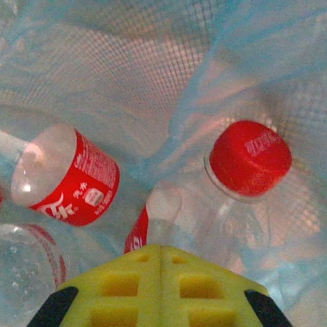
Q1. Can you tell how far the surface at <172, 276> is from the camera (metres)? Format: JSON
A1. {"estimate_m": 0.068}

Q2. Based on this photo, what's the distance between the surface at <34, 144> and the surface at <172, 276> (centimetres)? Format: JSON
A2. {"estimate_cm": 11.2}

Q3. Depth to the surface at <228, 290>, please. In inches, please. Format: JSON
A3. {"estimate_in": 2.5}

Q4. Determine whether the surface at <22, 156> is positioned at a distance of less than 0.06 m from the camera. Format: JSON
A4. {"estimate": false}

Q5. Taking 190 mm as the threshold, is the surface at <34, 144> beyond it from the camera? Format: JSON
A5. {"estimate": false}

